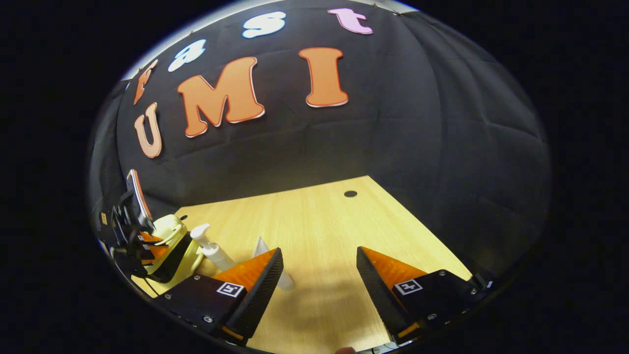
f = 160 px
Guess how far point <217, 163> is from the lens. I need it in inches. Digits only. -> 23.4
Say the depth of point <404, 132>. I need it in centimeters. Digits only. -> 59.1
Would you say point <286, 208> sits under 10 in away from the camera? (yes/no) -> no
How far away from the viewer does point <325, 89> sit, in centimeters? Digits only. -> 49.7
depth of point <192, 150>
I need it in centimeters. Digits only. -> 52.8
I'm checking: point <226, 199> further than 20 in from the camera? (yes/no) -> yes
